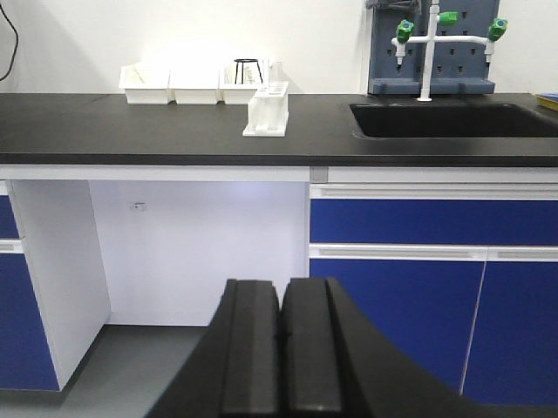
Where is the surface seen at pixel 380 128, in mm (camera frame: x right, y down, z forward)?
(326, -213, 1376)

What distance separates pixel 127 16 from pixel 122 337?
109.6cm

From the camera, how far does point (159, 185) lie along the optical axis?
1309mm

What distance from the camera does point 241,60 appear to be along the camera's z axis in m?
1.40

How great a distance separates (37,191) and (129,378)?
618 mm

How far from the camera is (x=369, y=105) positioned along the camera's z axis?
135.6cm

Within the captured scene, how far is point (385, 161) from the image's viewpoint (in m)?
0.87

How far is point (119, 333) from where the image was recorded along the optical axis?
1.48 m

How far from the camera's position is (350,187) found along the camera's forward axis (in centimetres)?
91.2

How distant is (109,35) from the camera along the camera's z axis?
153.0 centimetres

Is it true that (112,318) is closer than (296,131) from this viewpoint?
No

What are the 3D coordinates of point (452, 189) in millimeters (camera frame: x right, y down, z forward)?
(362, -12, 902)

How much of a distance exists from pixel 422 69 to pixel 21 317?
4.576 feet

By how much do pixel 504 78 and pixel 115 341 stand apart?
63.36 inches

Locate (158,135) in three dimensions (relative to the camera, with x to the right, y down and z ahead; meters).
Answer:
(-0.285, -0.143, 1.032)

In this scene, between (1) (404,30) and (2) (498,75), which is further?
(2) (498,75)

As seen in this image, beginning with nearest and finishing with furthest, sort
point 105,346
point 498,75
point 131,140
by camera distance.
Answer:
point 131,140
point 105,346
point 498,75

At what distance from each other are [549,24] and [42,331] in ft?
5.91

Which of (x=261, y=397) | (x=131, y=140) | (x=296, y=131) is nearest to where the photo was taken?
(x=261, y=397)

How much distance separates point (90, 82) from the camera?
1.59 metres

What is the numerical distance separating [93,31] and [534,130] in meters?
1.44

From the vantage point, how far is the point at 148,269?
4.656 ft
